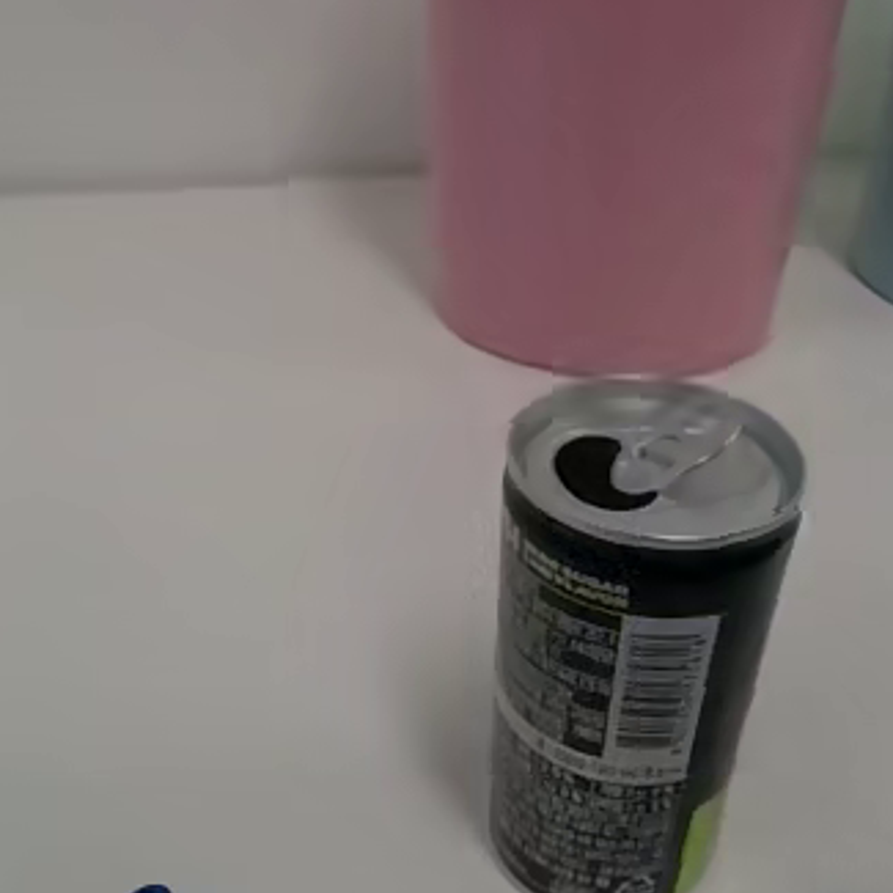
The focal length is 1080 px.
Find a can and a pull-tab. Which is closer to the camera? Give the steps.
Can: at (638, 564), depth ~ 17.1 cm
Pull-tab: at (663, 454), depth ~ 19.2 cm
Compare the depths: 17.1 < 19.2
Closer: can
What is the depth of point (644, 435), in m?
0.197
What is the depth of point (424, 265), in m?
0.497
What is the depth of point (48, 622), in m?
0.293
